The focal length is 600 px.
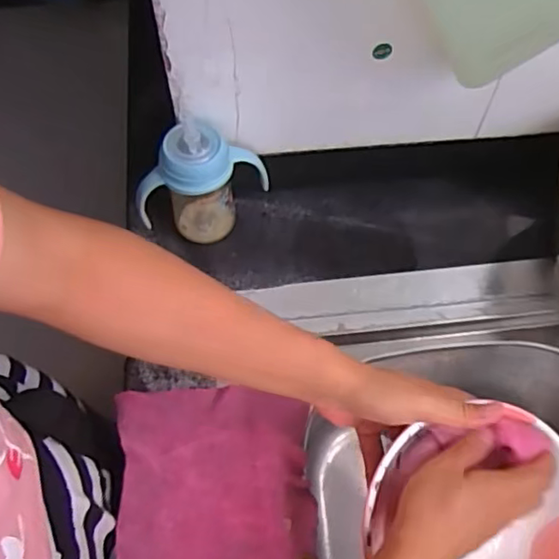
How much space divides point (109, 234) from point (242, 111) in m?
0.202

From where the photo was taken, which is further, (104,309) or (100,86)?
(100,86)

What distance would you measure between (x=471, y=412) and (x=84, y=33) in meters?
1.600

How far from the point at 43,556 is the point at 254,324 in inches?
7.67

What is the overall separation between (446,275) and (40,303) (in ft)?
1.293

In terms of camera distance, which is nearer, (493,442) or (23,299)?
(23,299)

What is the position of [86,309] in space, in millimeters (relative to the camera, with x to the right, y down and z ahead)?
(-126, 19, 395)

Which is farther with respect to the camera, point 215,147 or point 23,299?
point 215,147

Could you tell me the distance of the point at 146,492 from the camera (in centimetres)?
50.4

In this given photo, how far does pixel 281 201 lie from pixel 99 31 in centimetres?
126.4

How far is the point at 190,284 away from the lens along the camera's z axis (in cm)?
42.3

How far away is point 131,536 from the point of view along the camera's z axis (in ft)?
1.607

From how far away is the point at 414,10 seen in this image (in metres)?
0.448

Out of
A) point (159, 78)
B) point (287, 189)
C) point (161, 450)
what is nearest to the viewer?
point (161, 450)

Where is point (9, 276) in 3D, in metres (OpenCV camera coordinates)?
(-0.159, -0.002, 0.355)

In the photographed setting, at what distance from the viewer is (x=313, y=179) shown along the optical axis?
0.634m

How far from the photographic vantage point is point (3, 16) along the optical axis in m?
1.695

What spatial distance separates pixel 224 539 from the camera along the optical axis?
0.488 m

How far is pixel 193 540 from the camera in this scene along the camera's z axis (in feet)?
1.602

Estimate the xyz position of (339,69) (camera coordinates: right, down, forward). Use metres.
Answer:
(0.053, -0.183, 0.524)

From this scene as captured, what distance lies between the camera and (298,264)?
0.615 metres

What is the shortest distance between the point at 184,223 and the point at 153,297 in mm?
202

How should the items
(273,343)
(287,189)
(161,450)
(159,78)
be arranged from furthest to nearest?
(159,78)
(287,189)
(161,450)
(273,343)
